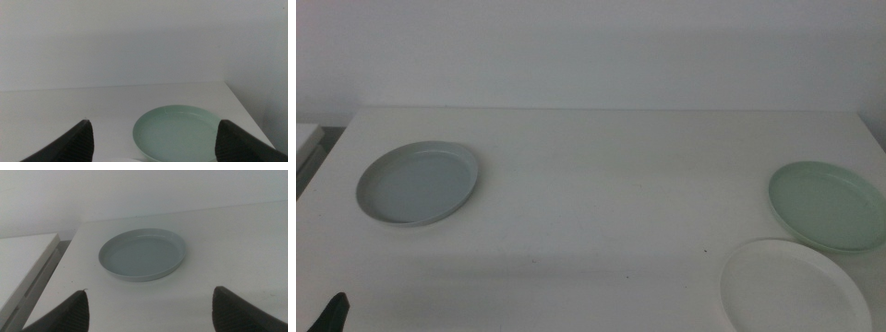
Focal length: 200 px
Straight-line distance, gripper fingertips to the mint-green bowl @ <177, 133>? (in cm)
32 cm
